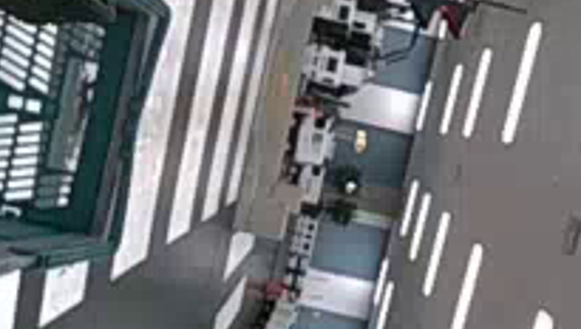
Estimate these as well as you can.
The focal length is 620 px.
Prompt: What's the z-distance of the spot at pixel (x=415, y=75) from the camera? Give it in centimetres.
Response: 1292.2 centimetres from the camera.

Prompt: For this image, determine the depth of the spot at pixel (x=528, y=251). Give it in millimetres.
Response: That's 4898 millimetres.

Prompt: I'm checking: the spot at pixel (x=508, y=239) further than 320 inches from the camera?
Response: Nope.

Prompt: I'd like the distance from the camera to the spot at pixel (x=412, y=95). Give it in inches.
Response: Approximately 508.7 inches.

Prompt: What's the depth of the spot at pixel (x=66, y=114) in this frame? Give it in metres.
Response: The camera is 0.514 metres from the spot at pixel (x=66, y=114).

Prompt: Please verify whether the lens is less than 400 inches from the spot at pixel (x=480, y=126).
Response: Yep.

